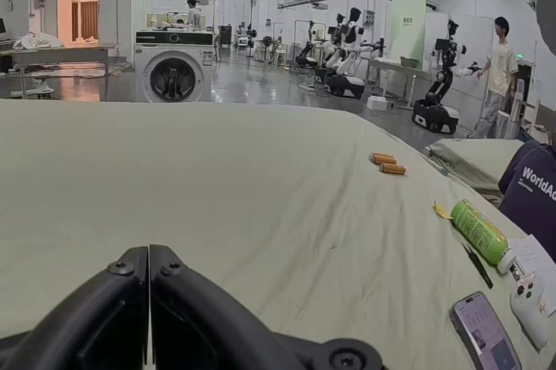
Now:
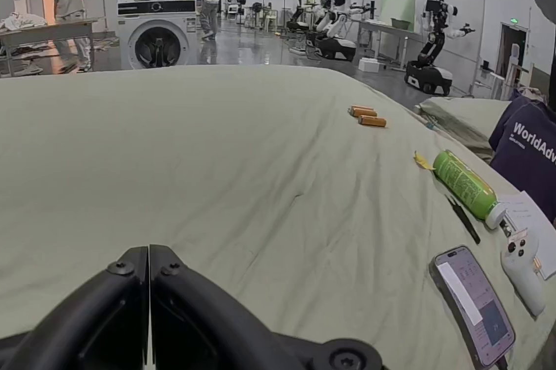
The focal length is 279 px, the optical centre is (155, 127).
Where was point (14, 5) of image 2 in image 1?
[29, 22]
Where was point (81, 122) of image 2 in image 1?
[108, 157]
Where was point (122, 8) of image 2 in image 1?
[140, 37]
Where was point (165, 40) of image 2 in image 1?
[179, 71]
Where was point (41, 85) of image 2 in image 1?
[60, 110]
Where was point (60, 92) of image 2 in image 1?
[81, 122]
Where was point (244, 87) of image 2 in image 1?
[268, 129]
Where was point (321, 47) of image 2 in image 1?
[330, 84]
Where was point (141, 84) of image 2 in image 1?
[165, 119]
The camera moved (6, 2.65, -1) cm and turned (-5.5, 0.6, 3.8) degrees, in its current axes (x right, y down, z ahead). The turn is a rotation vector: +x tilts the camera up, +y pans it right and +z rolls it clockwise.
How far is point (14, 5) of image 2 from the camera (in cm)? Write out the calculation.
Match in image 1: (29, 22)
Lens distortion: too large to triangulate
Estimated depth ≈ 572.5 cm
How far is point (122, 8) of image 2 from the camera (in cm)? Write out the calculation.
Match in image 1: (140, 37)
Lens distortion: too large to triangulate
Estimated depth ≈ 194.5 cm
